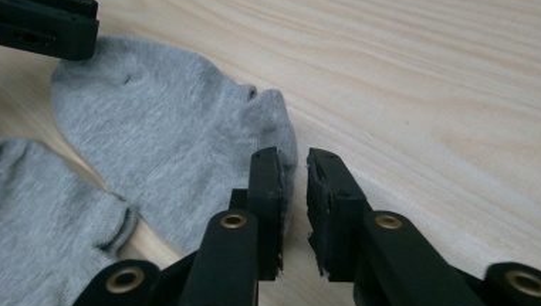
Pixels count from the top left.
The spot at pixel column 249, row 220 lies at roughly 6.8 centimeters from the camera.
A straight line from the spot at pixel column 452, row 139 to the spot at pixel column 249, row 220 would be 10.5 centimeters long.
Seen from the camera, the spot at pixel column 210, row 196 lies at a depth of 12.4 centimeters.
